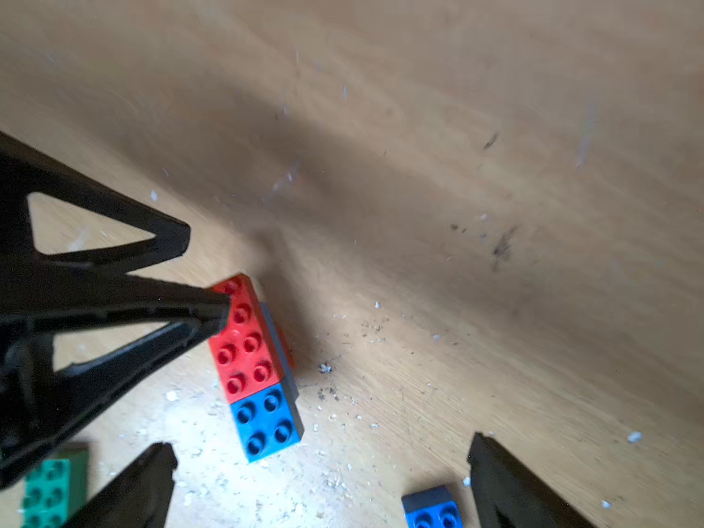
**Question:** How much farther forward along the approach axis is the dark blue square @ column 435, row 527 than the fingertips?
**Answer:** 4.6 cm more.

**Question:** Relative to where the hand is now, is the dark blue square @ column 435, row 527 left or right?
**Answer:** The answer is right.

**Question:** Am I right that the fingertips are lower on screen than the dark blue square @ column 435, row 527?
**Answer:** No.

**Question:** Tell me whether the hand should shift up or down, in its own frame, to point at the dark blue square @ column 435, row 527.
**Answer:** Move the gripper down.

